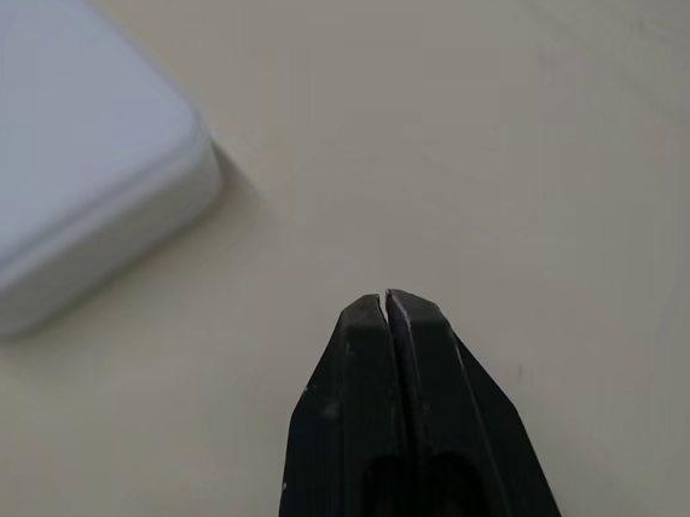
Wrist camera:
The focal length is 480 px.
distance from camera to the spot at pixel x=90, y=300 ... 0.127 meters.
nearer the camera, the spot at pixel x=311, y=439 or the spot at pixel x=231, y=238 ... The spot at pixel x=311, y=439.
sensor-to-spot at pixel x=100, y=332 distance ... 0.125 meters.
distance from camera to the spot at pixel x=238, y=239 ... 0.141 meters.
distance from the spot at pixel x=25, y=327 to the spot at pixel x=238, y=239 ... 0.064 meters.
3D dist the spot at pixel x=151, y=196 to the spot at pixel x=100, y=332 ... 0.040 meters.
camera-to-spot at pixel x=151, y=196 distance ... 0.135 meters.
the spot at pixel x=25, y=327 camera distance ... 0.130 meters.
